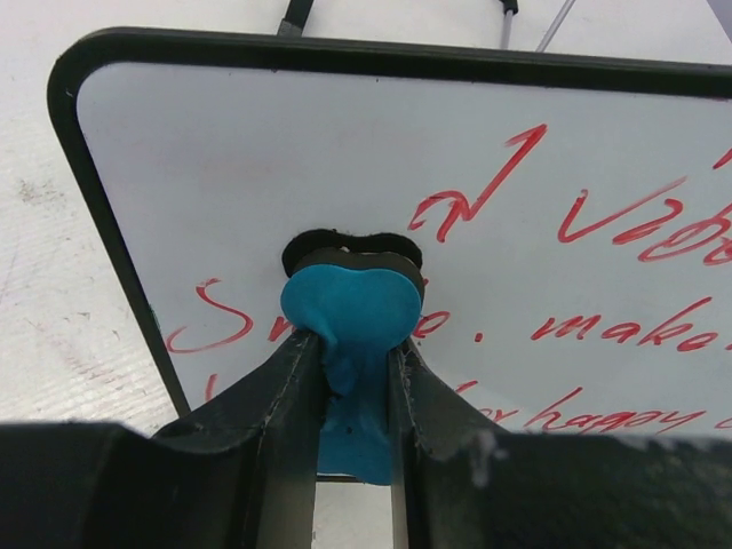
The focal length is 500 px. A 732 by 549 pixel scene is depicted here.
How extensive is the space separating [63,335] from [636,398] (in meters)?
0.257

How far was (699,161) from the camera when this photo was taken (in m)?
0.121

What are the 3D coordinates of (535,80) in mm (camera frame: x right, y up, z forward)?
(37, 42, 106)

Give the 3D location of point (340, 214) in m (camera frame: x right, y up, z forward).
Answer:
(-0.006, 0.015, 0.128)

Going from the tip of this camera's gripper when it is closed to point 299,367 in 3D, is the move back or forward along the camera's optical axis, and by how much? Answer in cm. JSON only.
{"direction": "back", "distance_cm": 4.2}

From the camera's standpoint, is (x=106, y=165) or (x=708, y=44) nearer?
(x=106, y=165)

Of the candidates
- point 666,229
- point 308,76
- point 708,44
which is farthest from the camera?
point 708,44

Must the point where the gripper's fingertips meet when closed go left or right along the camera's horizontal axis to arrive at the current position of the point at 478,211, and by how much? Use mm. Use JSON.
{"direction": "right", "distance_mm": 32}

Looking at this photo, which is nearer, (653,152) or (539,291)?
(653,152)

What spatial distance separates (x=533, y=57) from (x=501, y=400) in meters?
0.126

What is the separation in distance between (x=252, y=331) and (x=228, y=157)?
0.203ft

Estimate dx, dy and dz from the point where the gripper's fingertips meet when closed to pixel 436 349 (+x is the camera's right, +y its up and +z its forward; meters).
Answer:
(0.027, -0.006, 0.015)

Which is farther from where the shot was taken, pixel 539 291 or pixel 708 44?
pixel 708 44

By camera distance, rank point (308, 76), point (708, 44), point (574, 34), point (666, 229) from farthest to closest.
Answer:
point (708, 44) → point (574, 34) → point (666, 229) → point (308, 76)

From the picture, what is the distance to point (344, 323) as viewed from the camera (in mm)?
125

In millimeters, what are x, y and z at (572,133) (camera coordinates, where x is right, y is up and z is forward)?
(48, 33, 114)

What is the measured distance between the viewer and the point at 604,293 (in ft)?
0.493

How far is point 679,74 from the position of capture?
0.350ft

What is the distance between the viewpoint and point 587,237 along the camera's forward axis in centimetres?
13.5

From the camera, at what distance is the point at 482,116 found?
0.364ft

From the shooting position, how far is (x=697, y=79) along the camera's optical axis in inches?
4.24

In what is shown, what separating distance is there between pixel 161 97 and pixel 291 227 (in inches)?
1.66

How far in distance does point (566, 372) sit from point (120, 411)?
0.666 feet

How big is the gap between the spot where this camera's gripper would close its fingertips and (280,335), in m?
0.027

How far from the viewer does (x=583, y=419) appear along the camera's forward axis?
0.197 m

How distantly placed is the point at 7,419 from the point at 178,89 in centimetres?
19.9

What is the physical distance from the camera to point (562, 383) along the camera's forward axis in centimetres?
18.1
